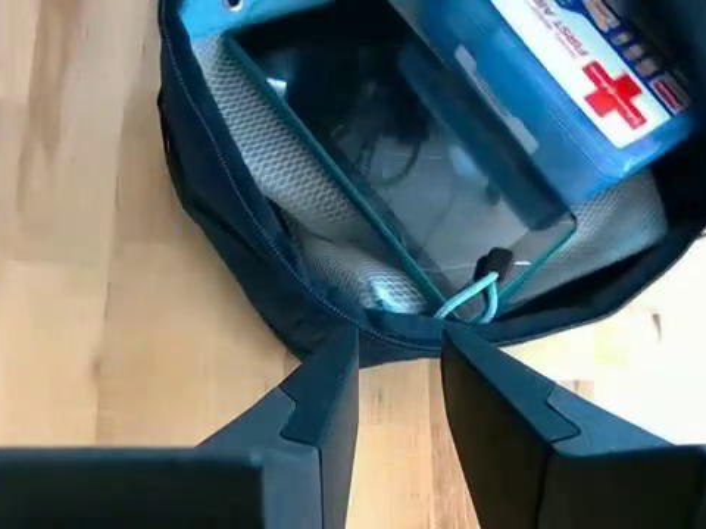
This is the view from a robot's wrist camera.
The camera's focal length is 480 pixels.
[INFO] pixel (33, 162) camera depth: 9.2 in.
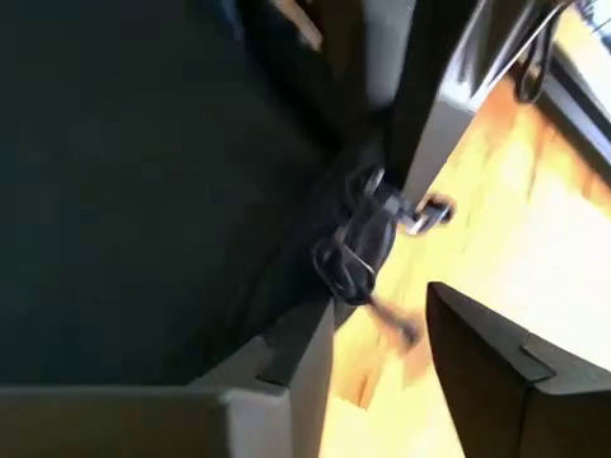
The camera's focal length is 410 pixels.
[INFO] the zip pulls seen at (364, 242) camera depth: 4.1 in.
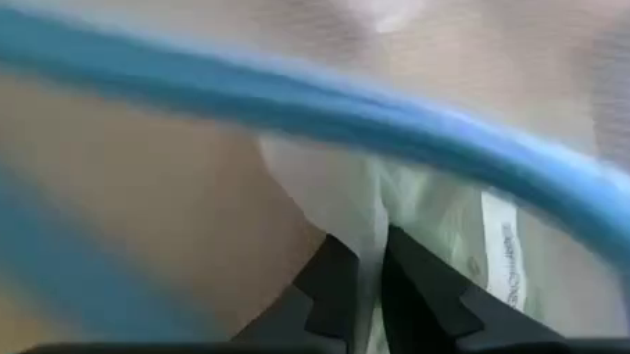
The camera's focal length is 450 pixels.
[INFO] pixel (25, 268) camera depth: 3.9 in.
